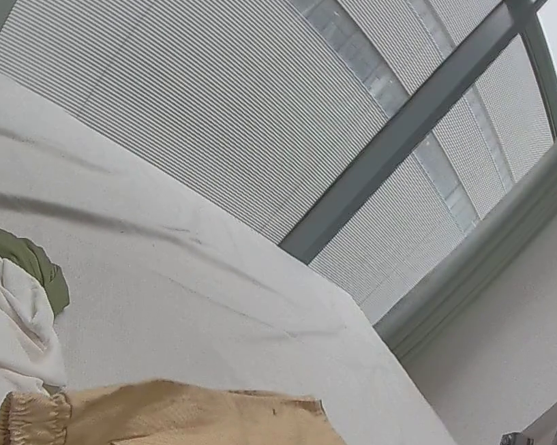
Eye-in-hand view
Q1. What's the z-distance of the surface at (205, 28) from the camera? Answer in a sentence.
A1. I'd estimate 1106mm.

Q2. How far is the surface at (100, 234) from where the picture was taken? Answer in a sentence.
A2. That's 469mm.

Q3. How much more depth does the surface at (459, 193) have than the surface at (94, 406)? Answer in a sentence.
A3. The gap is 1576mm.

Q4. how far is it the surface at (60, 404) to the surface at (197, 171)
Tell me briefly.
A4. Around 1201mm, point to point.

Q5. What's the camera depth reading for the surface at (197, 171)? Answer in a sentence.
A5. It's 1289mm away.

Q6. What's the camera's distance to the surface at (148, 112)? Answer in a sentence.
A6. The surface at (148, 112) sits about 1132mm away.

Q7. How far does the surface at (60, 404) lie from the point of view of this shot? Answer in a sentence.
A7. The depth is 134mm.

